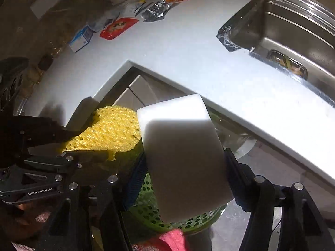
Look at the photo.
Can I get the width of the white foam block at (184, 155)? About 5.9 centimeters, judging by the image.
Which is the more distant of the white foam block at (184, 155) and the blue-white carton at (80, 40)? My answer is the blue-white carton.
